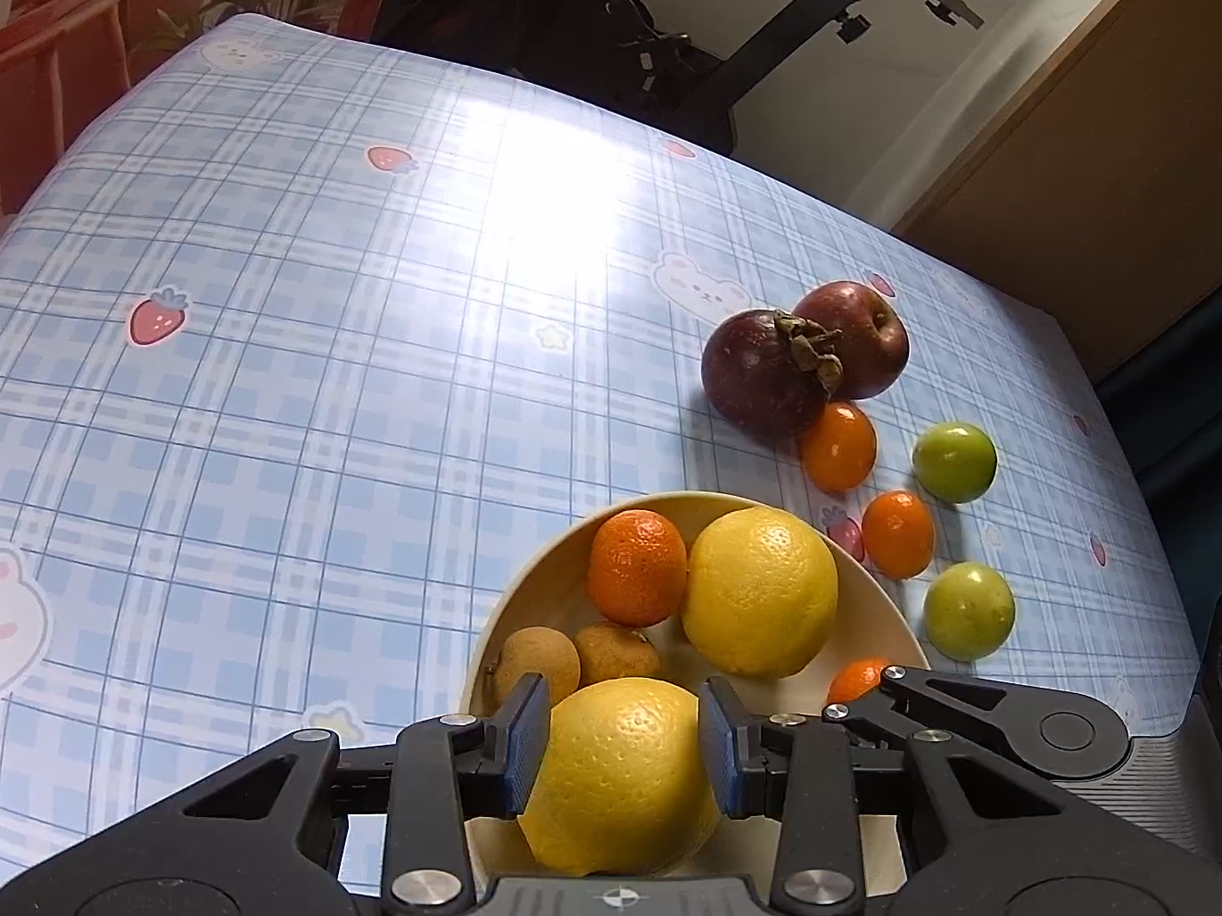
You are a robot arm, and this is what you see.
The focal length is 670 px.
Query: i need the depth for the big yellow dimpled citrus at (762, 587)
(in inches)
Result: 8.4 inches.
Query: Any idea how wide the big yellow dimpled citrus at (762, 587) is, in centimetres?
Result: 5.2 centimetres.
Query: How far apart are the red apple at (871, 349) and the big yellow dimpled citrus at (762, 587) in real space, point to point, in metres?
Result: 0.167 metres.
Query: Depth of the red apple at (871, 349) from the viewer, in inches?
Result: 12.3 inches.
